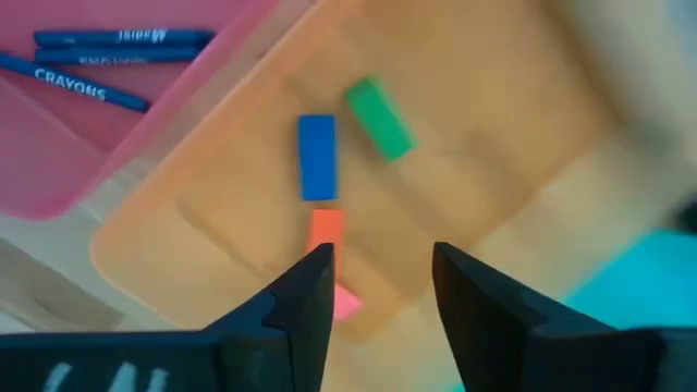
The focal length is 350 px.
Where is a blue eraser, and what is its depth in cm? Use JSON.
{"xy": [318, 151], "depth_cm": 19.7}
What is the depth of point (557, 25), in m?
0.197
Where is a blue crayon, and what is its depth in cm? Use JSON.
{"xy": [142, 37], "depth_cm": 17.2}
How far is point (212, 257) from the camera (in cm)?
22.1
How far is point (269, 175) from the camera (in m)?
0.208
